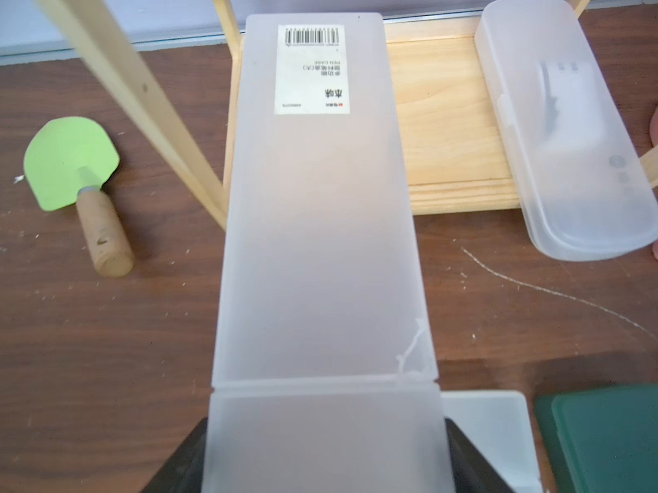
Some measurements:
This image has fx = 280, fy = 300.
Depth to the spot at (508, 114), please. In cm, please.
21.6 cm.
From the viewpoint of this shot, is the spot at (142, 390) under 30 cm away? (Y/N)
Y.
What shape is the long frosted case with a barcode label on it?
A long rectangle
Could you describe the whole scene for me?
A long frosted plastic case with a barcode label is in the middle of the view, above a brown wood-grain surface. Behind it is a light wooden frame with another translucent case resting on it. A light green piece with a wooden handle lies on the left, and a dark green object sits at the lower right.
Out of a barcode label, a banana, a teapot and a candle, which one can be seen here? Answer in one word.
Label
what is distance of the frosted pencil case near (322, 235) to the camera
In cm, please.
10.5 cm.
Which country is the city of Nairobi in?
Kenya
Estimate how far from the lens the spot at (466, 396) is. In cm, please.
16.1 cm.
